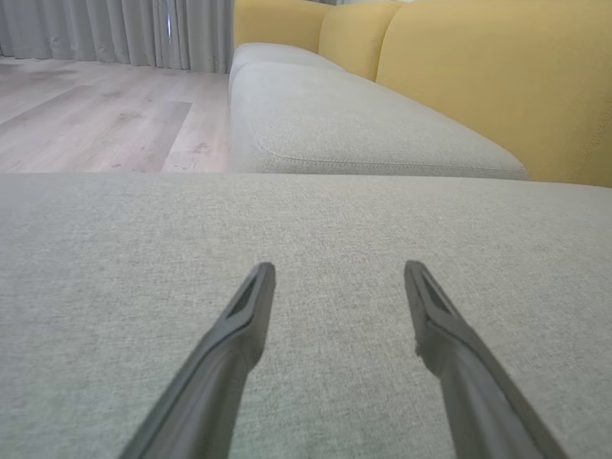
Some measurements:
estimated 3D distance, point (122, 87) to the yellow back cushions located at (544, 77) - 96.2 inches
greater camera distance (the yellow back cushions located at (544, 77), point (126, 369)) - The yellow back cushions located at (544, 77)
camera range to point (122, 87) - 89.8 inches
